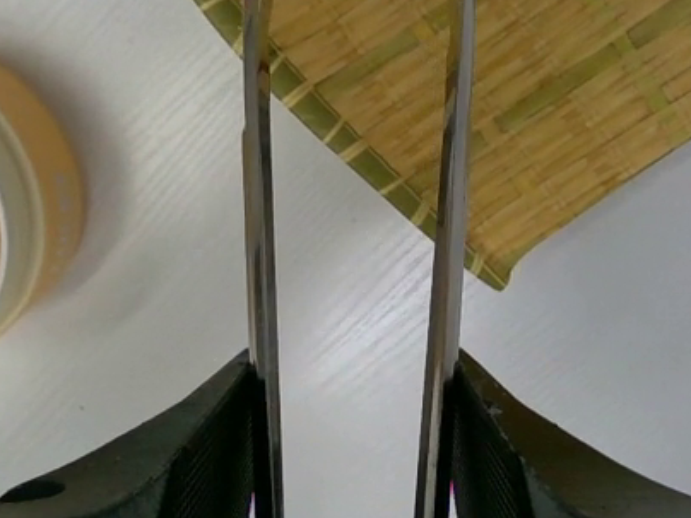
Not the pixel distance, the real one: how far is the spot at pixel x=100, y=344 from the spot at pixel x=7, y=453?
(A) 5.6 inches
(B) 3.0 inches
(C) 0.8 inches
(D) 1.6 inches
(B) 3.0 inches
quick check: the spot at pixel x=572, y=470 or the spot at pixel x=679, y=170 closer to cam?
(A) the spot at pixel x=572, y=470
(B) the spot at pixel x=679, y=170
(A) the spot at pixel x=572, y=470
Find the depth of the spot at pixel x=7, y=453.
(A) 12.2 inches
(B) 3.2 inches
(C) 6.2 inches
(A) 12.2 inches
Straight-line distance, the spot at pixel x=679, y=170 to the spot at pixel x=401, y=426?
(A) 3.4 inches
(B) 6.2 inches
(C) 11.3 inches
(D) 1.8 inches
(B) 6.2 inches
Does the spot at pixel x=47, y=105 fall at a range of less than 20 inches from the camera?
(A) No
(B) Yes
(B) Yes
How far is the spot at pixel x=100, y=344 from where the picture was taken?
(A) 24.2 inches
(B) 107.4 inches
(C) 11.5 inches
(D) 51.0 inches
(C) 11.5 inches
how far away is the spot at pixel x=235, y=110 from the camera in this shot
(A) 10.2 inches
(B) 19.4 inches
(A) 10.2 inches
